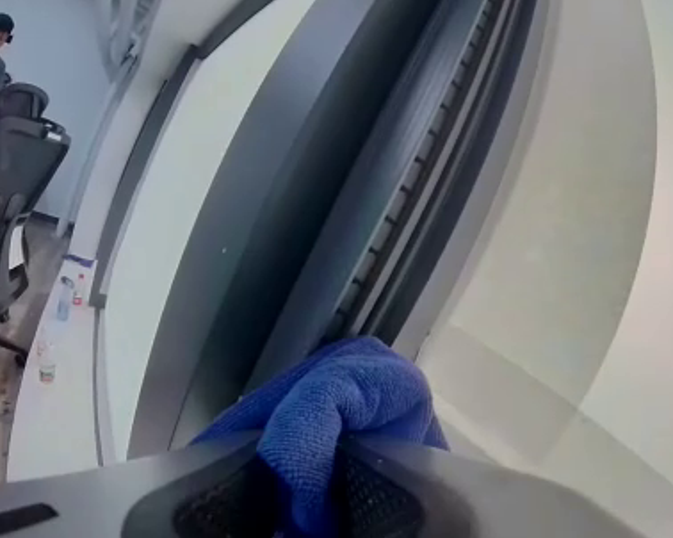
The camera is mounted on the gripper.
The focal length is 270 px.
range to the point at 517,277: 14 centimetres
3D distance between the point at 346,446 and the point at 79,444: 113 centimetres
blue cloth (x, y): 326,440
